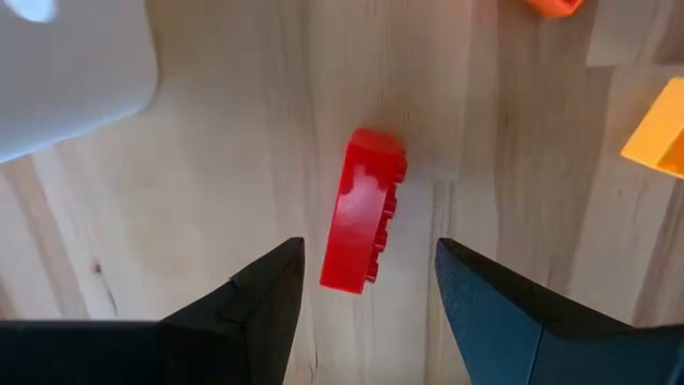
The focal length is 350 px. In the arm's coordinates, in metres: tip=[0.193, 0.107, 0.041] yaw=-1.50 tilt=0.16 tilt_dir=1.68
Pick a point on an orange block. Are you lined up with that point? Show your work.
Orange block: pixel (654, 148)
Spot straight below the gripper: (381, 227)
Gap right in the image ≈ 0.096 m
Gap up in the image ≈ 0.028 m
Image right, in the arm's axes = (cos(yaw), sin(yaw)) = (cos(-1.50), sin(-1.50)) = (0.071, -0.997)
Image up, in the arm's axes = (-sin(yaw), cos(yaw)) = (0.997, 0.071)
Move = gap right × image right + gap up × image up = 0.096 × (0.071, -0.997) + 0.028 × (0.997, 0.071) = (0.035, -0.094) m
Target = tip + move = (0.193, 0.107) + (0.035, -0.094) = (0.228, 0.013) m
Distance to move = √(0.035² + (-0.094)²) = 0.100 m
Lined up (within 0.02 m)? 0.100 ≥ 0.02, so no
